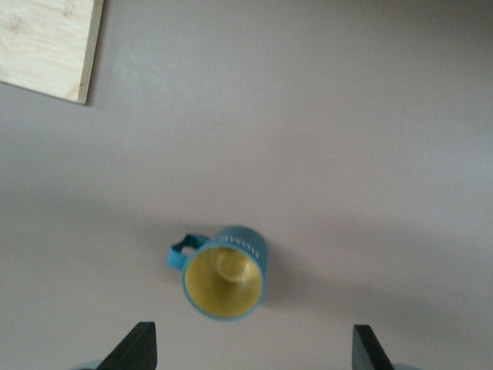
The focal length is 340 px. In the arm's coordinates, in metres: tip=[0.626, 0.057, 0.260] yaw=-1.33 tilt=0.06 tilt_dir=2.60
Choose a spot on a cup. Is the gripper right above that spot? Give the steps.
Cup: at (222, 273)
Where the gripper would land: (277, 224)
Offset right in the image ~ -0.072 m
Offset up in the image ~ -0.065 m
Image right, in the arm's axes = (cos(yaw), sin(yaw)) = (cos(-1.33), sin(-1.33)) = (0.238, -0.971)
Image up, in the arm's axes = (-sin(yaw), cos(yaw)) = (0.971, 0.238)
Move = offset right * image right + offset up * image up = -0.072 * (0.238, -0.971) + (-0.065) * (0.971, 0.238) = (-0.080, 0.054) m
New position = tip + move = (0.626, 0.057) + (-0.080, 0.054) = (0.546, 0.111) m
Distance to move = sqrt((-0.080)**2 + 0.054**2) = 0.097 m
Lined up (within 0.02 m)? 0.097 >= 0.02, so no
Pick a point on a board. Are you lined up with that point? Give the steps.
Board: at (48, 36)
Where the gripper would land: (277, 224)
Offset right in the image ~ -0.257 m
Offset up in the image ~ 0.220 m
Image right, in the arm's axes = (cos(yaw), sin(yaw)) = (cos(-1.33), sin(-1.33)) = (0.238, -0.971)
Image up, in the arm's axes = (-sin(yaw), cos(yaw)) = (0.971, 0.238)
Move = offset right * image right + offset up * image up = -0.257 * (0.238, -0.971) + 0.220 * (0.971, 0.238) = (0.152, 0.302) m
New position = tip + move = (0.626, 0.057) + (0.152, 0.302) = (0.778, 0.359) m
Distance to move = sqrt(0.152**2 + 0.302**2) = 0.338 m
Lined up (within 0.02 m)? 0.338 >= 0.02, so no
